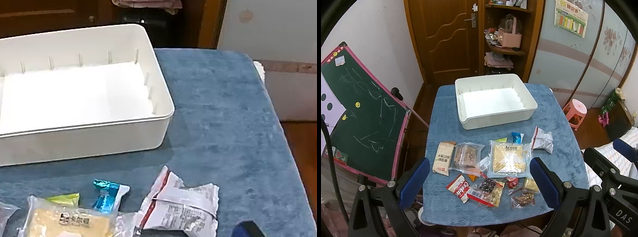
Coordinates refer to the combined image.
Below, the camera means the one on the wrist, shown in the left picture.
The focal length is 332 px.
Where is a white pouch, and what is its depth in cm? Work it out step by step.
Position in the image: (185, 208)
Endpoints: (145, 196), (216, 216)
Apparent size = sqrt((216 - 145)**2 + (216 - 196)**2) = 74 px
Real size ~ 10.3 cm
Depth = focal length * real size / apparent size = 332 * 10.3 / 74 = 46.2 cm
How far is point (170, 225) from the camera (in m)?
0.418
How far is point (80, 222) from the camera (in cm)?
41.8
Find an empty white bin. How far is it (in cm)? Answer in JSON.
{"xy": [71, 97], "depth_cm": 61.8}
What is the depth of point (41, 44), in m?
0.623
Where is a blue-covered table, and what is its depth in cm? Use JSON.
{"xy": [228, 140], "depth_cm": 54.9}
